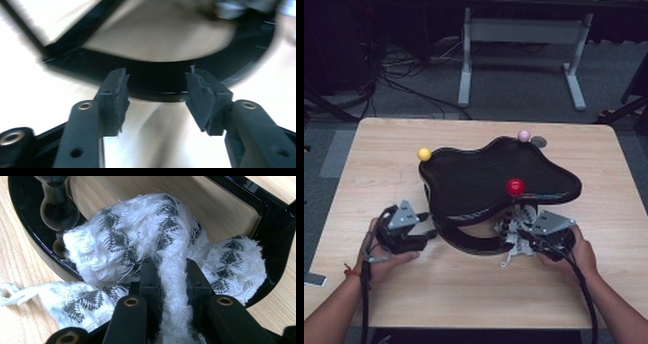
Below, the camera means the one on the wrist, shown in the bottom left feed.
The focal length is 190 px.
Q: How far away does the surface at (210, 309) sit from the point where this was shot, in centimeters? Round it.
A: 7 cm
Q: I want to know how far the cloth at pixel (142, 229) is from the camera. (Unit: centimeters) Round it.
A: 9 cm
Q: Based on this photo, what's the distance between the surface at (209, 219) and the cloth at pixel (142, 229), in centimeters? Round it.
A: 12 cm
Q: The surface at (100, 297) and the surface at (45, 267): how much farther off is the second one, in centimeters? Round it.
A: 4 cm
Q: If I drew a straight line from the surface at (100, 297) to the surface at (45, 267), how long would it be, in centimeters? Round it.
A: 6 cm
